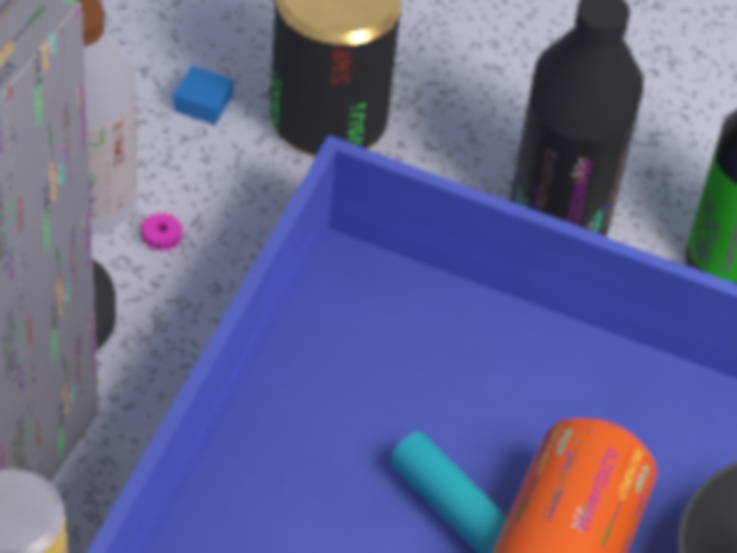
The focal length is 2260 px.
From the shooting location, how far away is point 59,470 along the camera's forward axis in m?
1.259

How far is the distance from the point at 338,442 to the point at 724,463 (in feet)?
0.727

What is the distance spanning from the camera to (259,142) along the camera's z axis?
4.647 ft

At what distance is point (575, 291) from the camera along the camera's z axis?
132.7 centimetres

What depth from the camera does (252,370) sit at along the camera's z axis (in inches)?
51.41

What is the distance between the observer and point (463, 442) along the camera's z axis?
1.285 meters

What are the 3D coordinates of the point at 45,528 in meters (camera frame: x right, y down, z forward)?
(-0.151, 0.119, 1.080)

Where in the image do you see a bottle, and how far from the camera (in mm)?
(580, 117), 1279 mm

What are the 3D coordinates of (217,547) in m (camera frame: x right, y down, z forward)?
(-0.081, 0.146, 1.232)

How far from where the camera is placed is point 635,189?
1417mm

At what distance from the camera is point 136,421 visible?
1282 millimetres

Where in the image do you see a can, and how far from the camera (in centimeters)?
(333, 52), 133.3 centimeters

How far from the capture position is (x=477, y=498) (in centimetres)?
123.2
